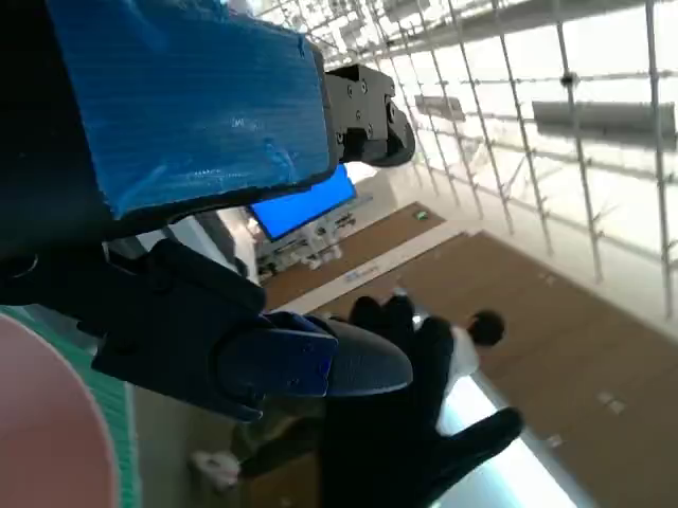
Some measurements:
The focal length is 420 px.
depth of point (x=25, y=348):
11.5 inches.
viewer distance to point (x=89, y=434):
12.3 inches.
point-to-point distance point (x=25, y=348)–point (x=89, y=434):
3.1 inches.
